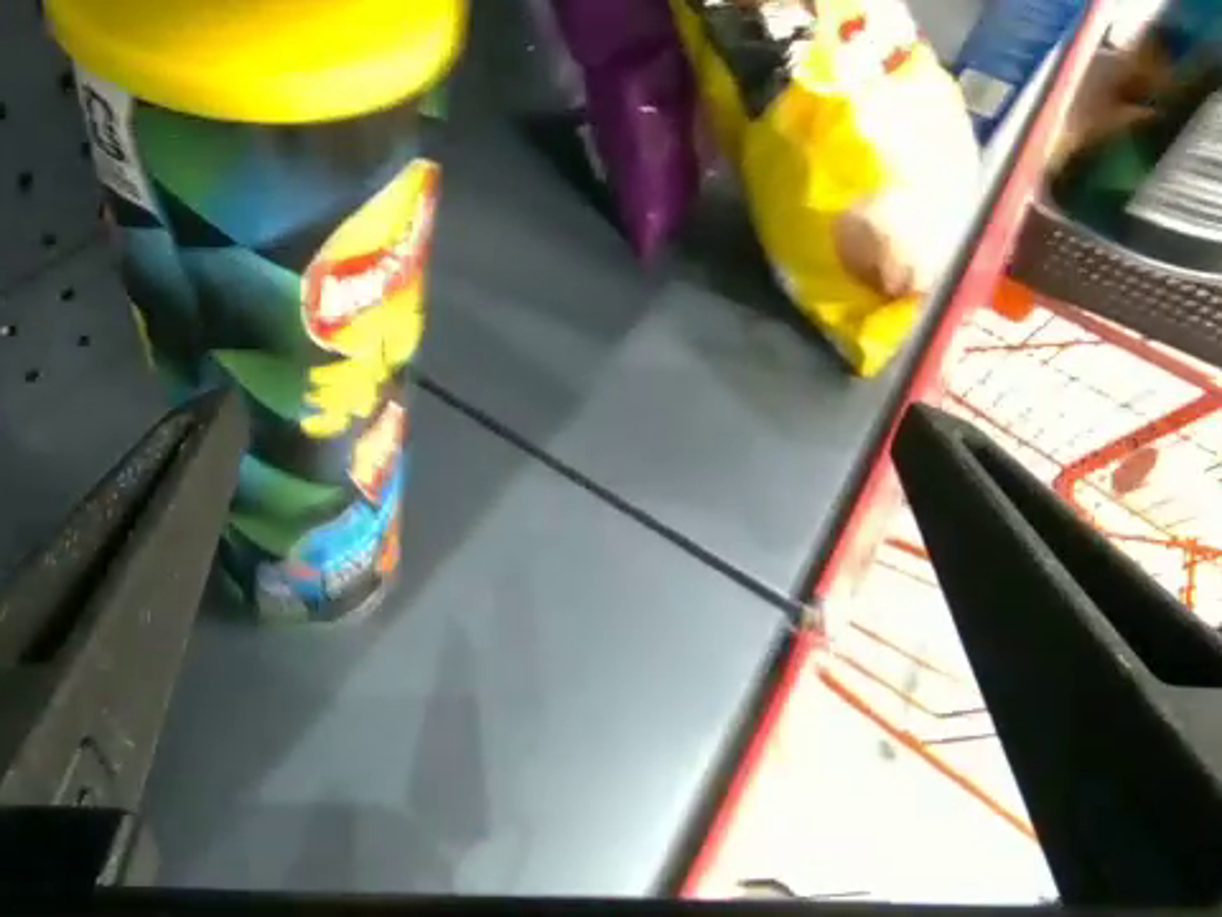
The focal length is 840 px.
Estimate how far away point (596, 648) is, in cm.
29.5
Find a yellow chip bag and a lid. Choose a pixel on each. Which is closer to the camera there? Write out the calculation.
Yellow chip bag: at (828, 90), depth ≈ 35.5 cm
Lid: at (268, 62), depth ≈ 12.0 cm
Compare the depths: 12.0 < 35.5
Answer: lid
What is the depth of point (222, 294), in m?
0.15
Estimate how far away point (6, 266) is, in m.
0.27
